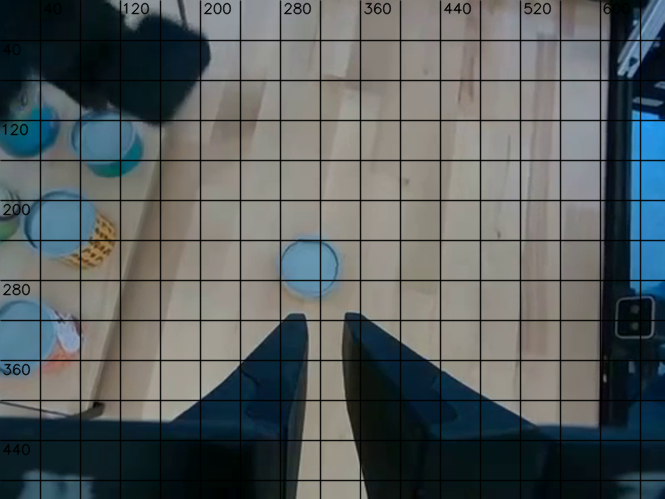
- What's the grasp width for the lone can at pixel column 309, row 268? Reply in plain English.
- A gripper closing on the lone can at pixel column 309, row 268 needs an opening of about 6.4 centimetres.
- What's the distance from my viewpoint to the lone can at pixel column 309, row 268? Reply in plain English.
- In camera coordinates, the lone can at pixel column 309, row 268 has a depth of 46.8 centimetres.
